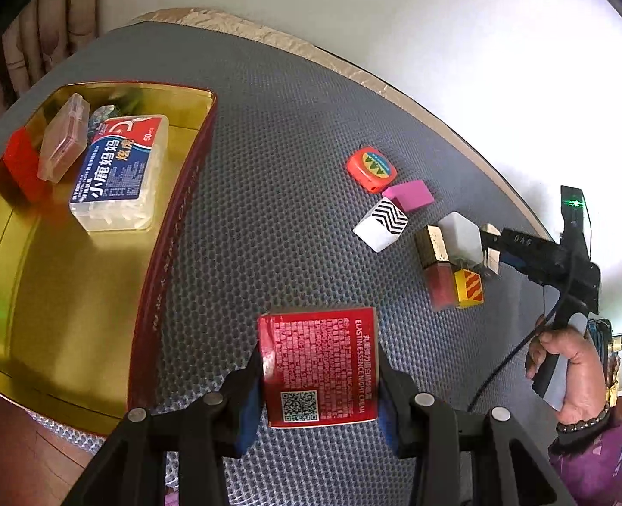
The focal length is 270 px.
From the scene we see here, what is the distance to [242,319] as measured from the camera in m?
0.165

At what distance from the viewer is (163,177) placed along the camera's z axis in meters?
0.177

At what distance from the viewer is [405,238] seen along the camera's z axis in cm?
24.6

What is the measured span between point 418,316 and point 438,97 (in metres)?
0.410

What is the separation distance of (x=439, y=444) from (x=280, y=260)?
6.23 inches

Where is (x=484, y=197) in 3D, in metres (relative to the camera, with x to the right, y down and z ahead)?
(0.279, -0.096, 0.355)

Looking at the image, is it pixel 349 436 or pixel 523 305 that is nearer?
pixel 349 436

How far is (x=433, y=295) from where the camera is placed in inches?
8.82

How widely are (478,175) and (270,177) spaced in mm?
365

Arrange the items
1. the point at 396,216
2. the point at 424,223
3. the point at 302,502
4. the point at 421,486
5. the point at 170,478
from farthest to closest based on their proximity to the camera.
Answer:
the point at 424,223 → the point at 396,216 → the point at 302,502 → the point at 170,478 → the point at 421,486

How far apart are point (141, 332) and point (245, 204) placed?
4.89 inches

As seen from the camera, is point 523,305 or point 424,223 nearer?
point 424,223

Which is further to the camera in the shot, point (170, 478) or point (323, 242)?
point (323, 242)

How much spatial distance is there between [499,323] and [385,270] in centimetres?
19.2

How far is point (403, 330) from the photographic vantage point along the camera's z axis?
206mm

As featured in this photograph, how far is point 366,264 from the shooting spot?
0.217m

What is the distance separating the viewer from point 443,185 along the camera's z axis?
1.022 ft

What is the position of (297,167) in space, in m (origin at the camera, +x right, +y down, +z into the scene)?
(-0.013, -0.077, 0.230)

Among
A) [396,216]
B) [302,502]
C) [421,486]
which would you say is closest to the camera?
[421,486]

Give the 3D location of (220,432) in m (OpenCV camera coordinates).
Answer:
(-0.026, 0.049, 0.058)

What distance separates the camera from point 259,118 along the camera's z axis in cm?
23.8

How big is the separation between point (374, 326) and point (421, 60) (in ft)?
1.543

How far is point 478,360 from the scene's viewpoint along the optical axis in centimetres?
22.9
